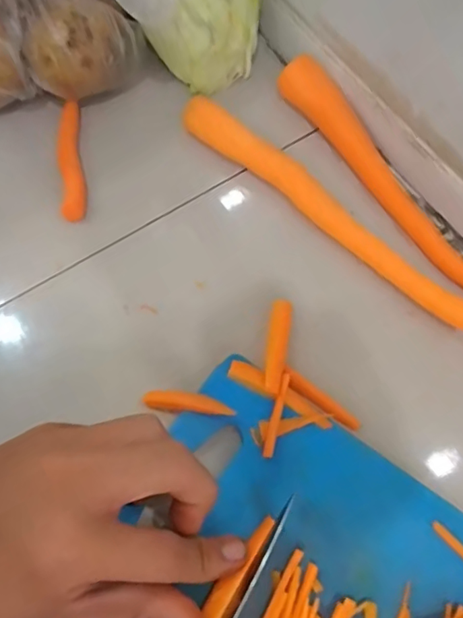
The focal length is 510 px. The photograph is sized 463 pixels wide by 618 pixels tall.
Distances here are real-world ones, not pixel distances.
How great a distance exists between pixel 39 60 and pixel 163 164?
0.089 meters

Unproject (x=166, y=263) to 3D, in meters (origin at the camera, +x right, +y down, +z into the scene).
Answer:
(-0.037, -0.026, 0.284)

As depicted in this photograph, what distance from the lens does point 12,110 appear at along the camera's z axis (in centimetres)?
31.7

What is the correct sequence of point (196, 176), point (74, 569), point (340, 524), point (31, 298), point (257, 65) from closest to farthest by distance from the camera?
point (74, 569), point (340, 524), point (31, 298), point (196, 176), point (257, 65)

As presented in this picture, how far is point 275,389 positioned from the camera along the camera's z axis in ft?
0.799

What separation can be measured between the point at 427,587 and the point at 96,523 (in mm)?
144

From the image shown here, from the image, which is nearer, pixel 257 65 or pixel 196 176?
pixel 196 176

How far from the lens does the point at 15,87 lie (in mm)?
299

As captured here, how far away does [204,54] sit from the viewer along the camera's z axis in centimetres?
30.3

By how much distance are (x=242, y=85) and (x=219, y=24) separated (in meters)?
0.048

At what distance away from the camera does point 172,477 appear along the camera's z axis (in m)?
0.194

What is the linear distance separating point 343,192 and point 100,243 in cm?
14.7

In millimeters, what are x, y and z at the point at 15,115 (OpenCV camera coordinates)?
(-138, -123, 319)

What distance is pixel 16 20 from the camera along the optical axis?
11.08 inches

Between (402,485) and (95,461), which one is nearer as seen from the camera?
(95,461)

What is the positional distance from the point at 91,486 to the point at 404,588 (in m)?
0.142

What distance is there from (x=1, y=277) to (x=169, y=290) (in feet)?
0.311

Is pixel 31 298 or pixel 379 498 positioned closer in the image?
pixel 379 498

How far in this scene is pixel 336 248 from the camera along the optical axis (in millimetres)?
288

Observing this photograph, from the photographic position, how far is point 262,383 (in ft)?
0.806

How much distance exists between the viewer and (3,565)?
166 mm

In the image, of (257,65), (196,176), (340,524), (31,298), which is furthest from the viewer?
(257,65)

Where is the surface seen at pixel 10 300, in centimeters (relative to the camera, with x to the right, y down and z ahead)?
(-12.2, -0.5, 27.4)
